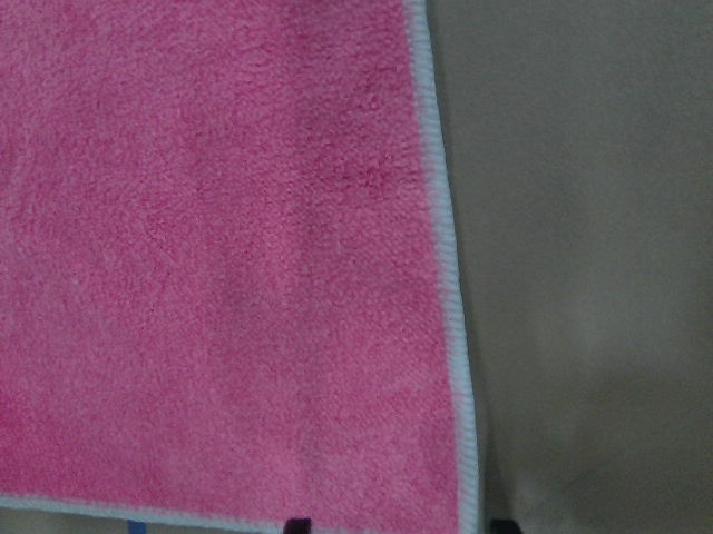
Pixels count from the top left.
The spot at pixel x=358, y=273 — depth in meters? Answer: The spot at pixel x=358, y=273 sits about 0.163 m away.
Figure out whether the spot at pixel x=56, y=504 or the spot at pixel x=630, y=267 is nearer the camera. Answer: The spot at pixel x=630, y=267, by the look of it.
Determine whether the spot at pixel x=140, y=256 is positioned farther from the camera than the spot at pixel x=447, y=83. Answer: yes
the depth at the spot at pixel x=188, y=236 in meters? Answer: 0.185 m from the camera.
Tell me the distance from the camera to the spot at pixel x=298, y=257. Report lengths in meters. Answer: It's roughly 0.170 m from the lens.
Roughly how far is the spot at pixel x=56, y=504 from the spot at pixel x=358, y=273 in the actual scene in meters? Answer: 0.180 m
